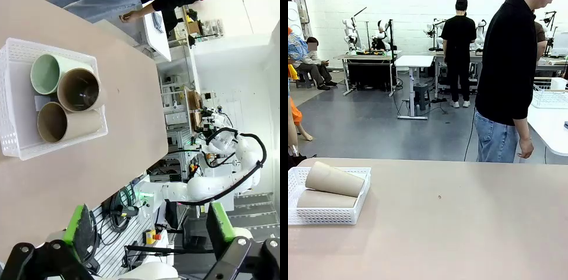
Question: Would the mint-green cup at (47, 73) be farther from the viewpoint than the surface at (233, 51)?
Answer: no

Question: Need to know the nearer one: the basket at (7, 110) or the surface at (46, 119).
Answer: basket at (7, 110)

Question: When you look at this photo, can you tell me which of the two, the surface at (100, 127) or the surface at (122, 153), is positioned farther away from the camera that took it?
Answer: surface at (122, 153)

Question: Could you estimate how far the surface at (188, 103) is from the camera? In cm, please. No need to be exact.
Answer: 256

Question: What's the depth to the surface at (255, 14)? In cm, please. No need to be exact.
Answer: 392

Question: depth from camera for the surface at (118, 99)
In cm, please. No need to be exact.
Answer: 80

